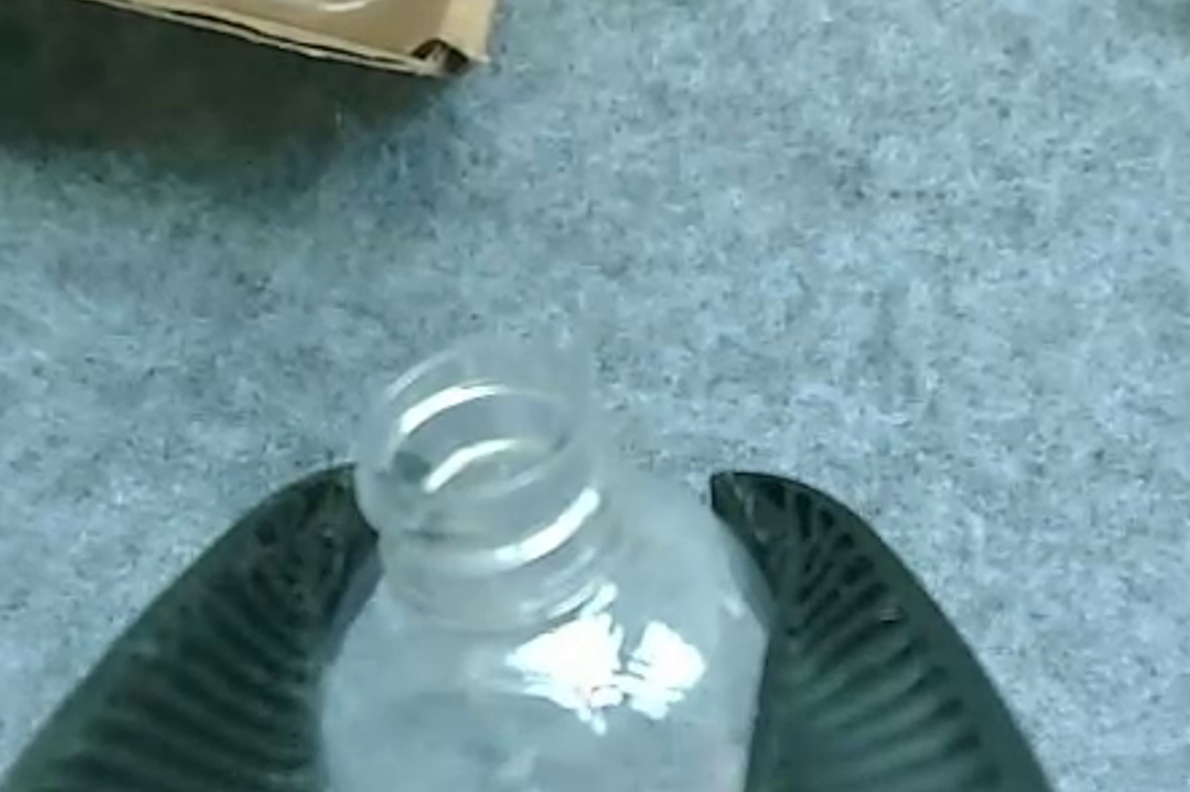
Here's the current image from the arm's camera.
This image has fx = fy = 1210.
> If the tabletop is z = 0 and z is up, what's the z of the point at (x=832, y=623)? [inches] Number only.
3.9
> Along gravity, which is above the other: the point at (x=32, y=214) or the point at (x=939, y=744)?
point at (x=939, y=744)
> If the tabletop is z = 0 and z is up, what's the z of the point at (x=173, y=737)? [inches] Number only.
4.3
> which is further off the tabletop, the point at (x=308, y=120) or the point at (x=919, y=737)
point at (x=919, y=737)
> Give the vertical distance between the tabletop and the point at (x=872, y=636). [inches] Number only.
4.0
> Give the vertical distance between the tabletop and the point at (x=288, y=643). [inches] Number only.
3.8
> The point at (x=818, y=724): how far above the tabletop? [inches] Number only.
4.3
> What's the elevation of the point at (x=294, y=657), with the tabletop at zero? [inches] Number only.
3.8
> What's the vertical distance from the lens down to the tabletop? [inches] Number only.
7.7
